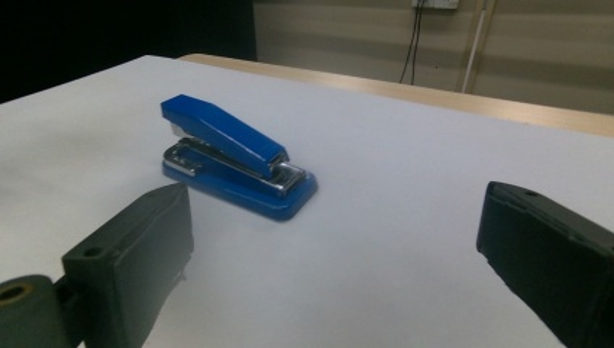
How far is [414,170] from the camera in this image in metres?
0.253

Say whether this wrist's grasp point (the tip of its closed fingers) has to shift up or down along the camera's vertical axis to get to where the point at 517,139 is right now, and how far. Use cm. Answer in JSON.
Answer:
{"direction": "up", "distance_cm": 3.6}

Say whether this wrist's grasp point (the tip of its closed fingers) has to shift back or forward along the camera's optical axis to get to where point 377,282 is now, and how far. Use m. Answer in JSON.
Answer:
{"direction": "forward", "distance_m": 0.062}

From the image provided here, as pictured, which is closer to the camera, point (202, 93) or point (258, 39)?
point (202, 93)

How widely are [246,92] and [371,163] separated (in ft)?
0.698

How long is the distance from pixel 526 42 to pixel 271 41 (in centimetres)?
111.7

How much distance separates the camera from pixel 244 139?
0.224 m

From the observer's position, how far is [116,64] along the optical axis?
85.8 cm

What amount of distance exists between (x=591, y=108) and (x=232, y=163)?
1.491 m

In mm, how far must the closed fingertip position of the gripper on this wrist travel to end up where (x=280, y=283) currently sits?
89

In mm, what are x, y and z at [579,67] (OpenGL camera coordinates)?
(990, 384, -1132)

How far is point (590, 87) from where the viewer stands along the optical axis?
1.147 meters

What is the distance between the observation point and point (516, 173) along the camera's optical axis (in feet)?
0.794

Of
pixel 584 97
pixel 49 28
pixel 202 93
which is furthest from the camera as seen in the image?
pixel 584 97

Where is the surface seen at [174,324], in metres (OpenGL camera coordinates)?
(-0.068, -0.078, -0.161)

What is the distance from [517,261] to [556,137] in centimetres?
26.9

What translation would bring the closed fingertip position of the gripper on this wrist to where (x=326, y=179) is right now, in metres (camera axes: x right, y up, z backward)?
(0.007, 0.002, -0.138)

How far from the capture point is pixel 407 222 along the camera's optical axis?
209 mm

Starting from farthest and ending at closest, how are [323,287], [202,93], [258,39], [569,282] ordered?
[258,39] > [202,93] > [323,287] > [569,282]

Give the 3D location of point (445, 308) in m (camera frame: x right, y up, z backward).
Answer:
(0.071, -0.069, -0.160)

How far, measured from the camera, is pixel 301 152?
11.16 inches

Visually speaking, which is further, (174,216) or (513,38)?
(513,38)

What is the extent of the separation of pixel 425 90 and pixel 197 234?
0.360 meters

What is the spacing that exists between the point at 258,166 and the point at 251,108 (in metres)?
0.167

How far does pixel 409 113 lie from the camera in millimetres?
332

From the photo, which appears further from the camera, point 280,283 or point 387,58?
point 387,58

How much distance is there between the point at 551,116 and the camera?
1.161 ft
